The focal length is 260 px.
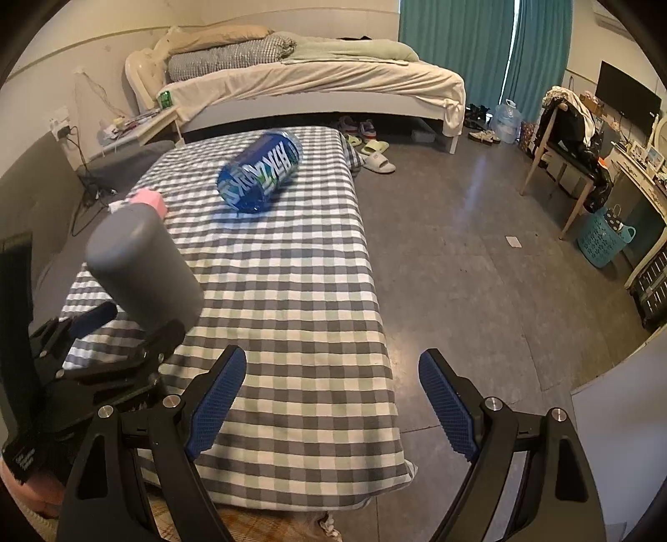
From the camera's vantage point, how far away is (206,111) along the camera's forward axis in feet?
3.905

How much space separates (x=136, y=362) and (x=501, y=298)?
3.358 feet

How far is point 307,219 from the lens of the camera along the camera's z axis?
27.3 cm

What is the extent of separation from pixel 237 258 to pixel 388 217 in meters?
0.926

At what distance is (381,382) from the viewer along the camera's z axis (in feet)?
0.561

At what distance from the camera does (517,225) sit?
1080 millimetres

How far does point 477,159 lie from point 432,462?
6.262ft

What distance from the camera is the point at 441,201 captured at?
115.9 centimetres

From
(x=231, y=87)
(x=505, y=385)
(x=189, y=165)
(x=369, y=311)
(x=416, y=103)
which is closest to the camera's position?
(x=369, y=311)

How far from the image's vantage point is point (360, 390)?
167 mm

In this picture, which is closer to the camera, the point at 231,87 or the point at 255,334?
the point at 255,334

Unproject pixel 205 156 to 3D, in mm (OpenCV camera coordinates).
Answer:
(-236, -228, 396)

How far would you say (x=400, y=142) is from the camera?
1.579 m

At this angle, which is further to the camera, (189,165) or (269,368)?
(189,165)

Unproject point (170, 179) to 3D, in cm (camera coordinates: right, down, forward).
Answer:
(-27.7, -17.1, 35.0)

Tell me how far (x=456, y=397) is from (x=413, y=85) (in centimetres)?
166.9

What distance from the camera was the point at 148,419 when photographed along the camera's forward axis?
5.8 cm

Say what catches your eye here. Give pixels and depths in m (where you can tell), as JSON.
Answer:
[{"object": "bed", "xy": [313, 84], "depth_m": 1.162}, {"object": "blue water bottle", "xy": [261, 177]}]
